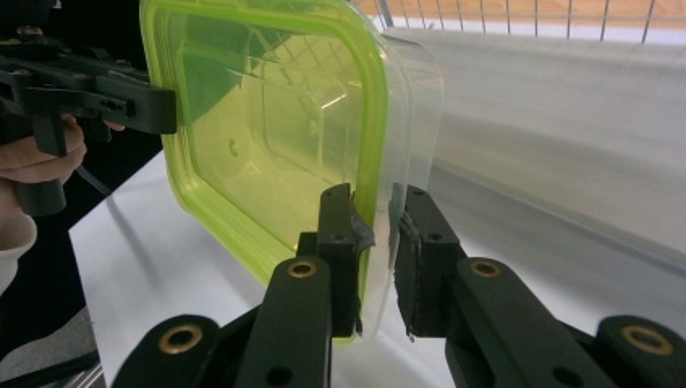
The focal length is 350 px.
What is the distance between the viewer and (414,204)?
95 millimetres

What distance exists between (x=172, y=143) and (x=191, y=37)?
6.4 centimetres

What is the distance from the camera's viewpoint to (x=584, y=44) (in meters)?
0.278

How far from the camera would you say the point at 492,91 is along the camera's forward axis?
290 mm

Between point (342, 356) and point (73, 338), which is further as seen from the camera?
point (73, 338)

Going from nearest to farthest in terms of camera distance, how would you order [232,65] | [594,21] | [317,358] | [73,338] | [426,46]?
[317,358] < [232,65] < [594,21] < [426,46] < [73,338]

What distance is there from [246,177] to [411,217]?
5.02 inches

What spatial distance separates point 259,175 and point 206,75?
0.184ft

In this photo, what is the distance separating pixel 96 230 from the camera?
44.3 cm

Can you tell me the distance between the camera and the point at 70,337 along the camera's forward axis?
127.7cm

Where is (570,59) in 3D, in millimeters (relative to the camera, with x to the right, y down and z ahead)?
(180, -107, 276)

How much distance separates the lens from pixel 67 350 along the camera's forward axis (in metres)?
1.244

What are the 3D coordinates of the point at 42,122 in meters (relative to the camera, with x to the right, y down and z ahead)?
(-0.156, -0.037, 0.181)

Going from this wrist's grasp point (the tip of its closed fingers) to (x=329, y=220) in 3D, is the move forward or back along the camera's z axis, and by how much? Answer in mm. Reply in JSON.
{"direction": "back", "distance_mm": 30}

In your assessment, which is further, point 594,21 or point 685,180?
point 594,21

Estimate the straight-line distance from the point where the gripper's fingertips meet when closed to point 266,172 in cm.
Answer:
8.8

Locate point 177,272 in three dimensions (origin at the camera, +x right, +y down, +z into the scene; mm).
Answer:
(-158, 76, 336)

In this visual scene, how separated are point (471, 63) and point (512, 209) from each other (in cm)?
15.3

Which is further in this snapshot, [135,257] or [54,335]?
[54,335]

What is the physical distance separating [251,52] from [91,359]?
1459mm

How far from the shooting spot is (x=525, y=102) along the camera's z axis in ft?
0.881

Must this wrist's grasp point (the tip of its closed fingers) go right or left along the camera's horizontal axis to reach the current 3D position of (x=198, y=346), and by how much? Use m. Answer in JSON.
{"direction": "left", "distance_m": 0.030}

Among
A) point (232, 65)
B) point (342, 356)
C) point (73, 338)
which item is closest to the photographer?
point (232, 65)

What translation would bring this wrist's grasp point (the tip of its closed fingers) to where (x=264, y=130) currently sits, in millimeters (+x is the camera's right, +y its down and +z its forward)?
(-48, -38, 63)

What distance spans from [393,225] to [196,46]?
0.460 ft

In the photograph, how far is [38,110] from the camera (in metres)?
0.166

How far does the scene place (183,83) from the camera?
0.597 feet
